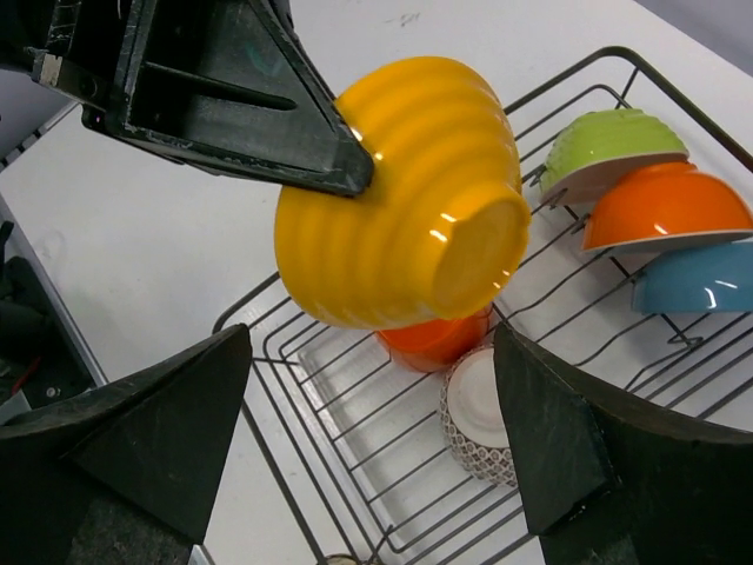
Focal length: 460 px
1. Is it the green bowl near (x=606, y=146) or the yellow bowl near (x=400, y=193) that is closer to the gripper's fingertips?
The yellow bowl.
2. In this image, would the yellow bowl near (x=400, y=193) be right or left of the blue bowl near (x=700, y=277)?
Left.
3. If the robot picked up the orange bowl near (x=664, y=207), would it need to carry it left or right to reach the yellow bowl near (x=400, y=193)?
Left.
